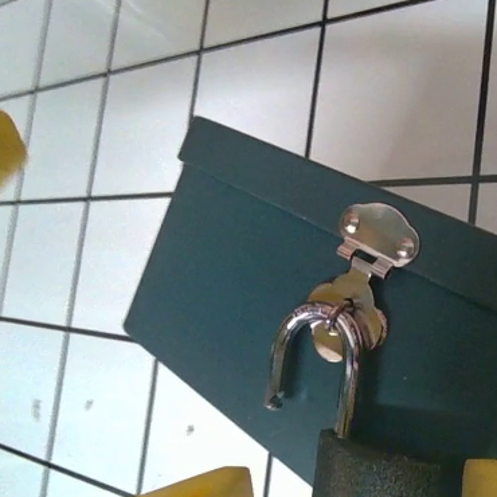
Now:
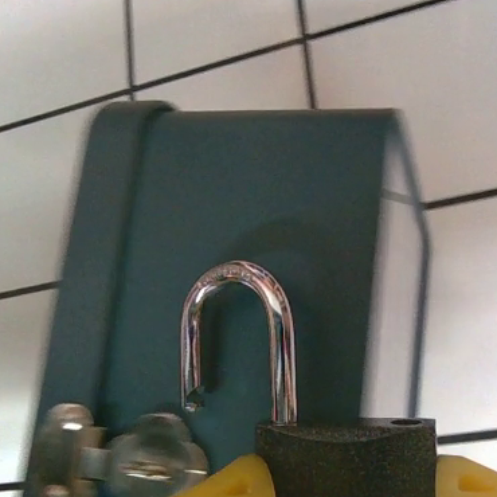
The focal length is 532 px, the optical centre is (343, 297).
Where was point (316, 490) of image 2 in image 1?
moved
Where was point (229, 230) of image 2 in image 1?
moved
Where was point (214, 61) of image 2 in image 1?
out of view
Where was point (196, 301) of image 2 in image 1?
moved
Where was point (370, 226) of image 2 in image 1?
moved
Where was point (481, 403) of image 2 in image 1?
out of view
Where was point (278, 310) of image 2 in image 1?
moved
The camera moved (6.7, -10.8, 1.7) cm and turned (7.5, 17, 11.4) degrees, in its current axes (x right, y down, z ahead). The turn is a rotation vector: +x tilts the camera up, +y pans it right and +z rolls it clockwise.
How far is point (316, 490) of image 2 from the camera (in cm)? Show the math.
Same point in image 1: it moved, so can't triangulate
Depth by eye ≈ 8.4 cm
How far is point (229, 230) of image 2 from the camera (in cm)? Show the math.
Same point in image 1: it moved, so can't triangulate
Depth by eye ≈ 11.6 cm
